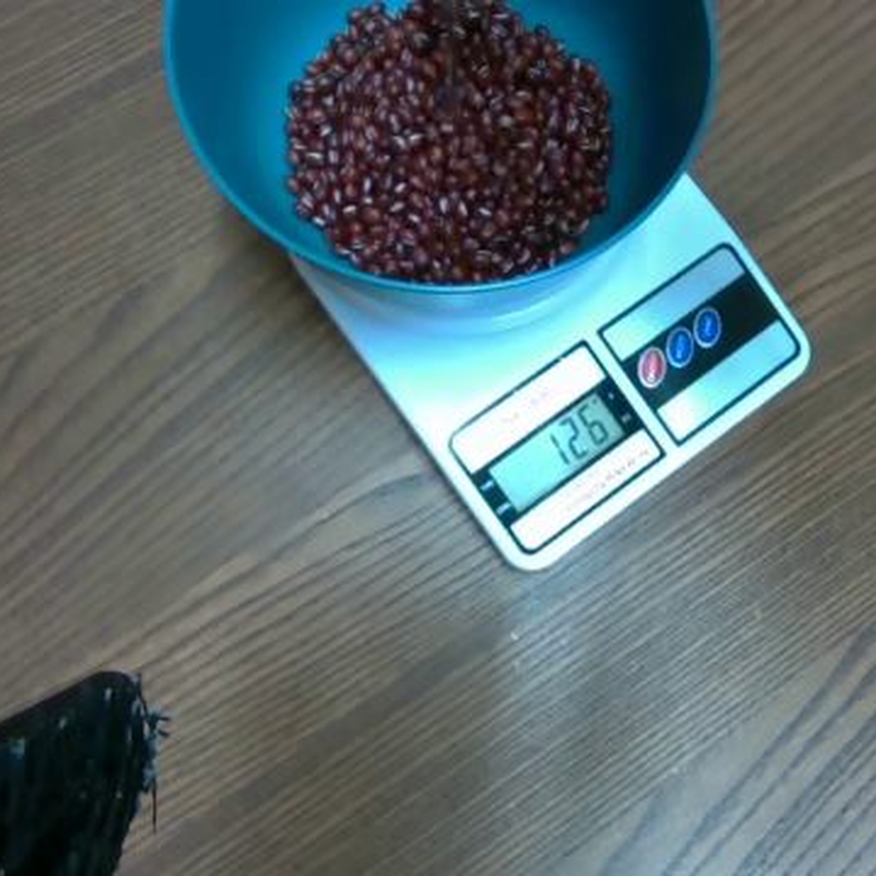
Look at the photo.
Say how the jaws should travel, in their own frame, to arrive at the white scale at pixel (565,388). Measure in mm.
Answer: Right by 13 mm, then down by 44 mm, then forward by 212 mm
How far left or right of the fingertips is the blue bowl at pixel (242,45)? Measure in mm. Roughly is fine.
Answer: Left by 97 mm
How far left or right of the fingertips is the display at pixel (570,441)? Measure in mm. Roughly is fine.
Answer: Right by 14 mm
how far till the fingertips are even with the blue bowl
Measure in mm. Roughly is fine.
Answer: About 222 mm
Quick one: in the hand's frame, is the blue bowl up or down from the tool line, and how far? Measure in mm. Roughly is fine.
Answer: Up by 76 mm
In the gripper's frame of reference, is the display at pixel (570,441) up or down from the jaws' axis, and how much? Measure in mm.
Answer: Down by 62 mm
